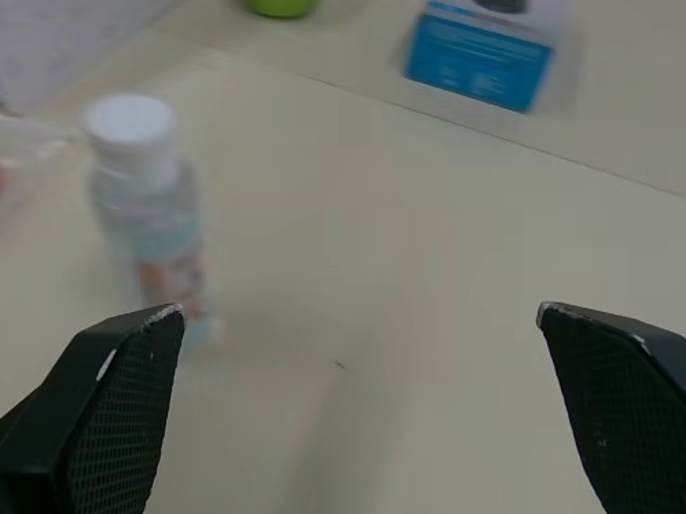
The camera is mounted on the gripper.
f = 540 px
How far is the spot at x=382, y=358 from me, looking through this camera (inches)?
8.5 inches
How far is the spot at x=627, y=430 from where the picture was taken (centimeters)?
7.6 centimeters
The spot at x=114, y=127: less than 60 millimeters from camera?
Nope
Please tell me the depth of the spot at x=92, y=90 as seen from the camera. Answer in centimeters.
31.2 centimeters
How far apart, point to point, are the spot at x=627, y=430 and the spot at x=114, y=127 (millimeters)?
132 millimeters
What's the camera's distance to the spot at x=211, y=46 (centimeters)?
35.9 centimeters
